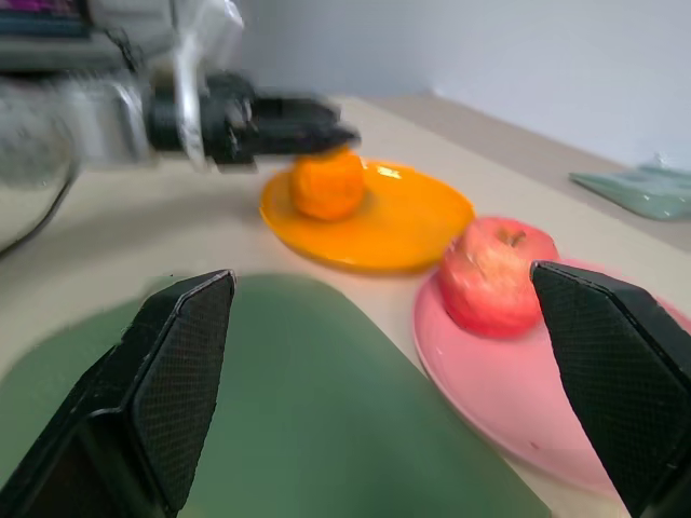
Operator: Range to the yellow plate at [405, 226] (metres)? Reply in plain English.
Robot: 0.399 metres from the camera.
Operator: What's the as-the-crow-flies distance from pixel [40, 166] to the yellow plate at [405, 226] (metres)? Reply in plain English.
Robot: Straight line: 0.284 metres.
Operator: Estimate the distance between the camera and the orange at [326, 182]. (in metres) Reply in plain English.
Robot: The orange at [326, 182] sits about 0.368 metres away.
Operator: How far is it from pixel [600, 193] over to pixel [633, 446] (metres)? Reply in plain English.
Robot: Just about 0.538 metres.
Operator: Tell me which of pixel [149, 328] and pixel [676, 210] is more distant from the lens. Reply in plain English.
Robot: Pixel [676, 210] is the more distant one.
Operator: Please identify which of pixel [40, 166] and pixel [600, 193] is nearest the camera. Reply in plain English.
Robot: Pixel [40, 166] is nearer.
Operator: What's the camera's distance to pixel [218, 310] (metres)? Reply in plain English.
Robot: 0.090 metres or so.
